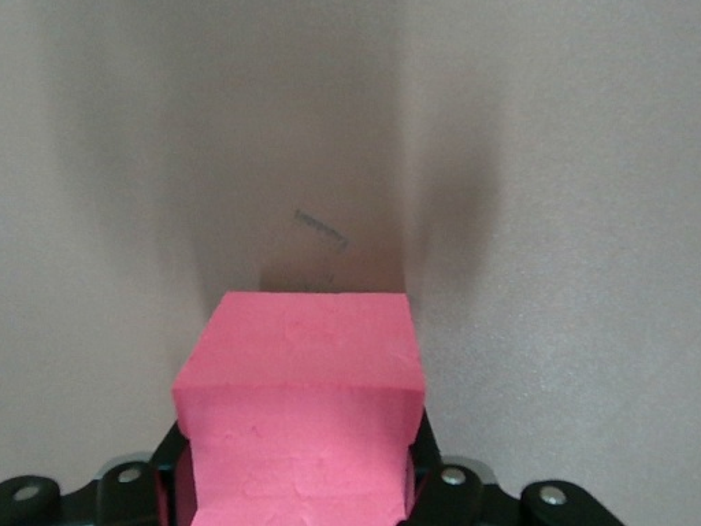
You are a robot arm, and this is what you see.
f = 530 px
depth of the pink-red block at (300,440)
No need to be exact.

Roughly 13 cm.

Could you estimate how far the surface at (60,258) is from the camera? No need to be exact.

Somewhere near 19 cm.

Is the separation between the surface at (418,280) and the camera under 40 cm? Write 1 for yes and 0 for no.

1

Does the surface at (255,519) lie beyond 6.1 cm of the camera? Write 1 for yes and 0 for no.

1

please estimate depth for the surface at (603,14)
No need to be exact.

The depth is 15 cm.

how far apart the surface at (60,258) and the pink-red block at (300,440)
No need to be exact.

approx 12 cm

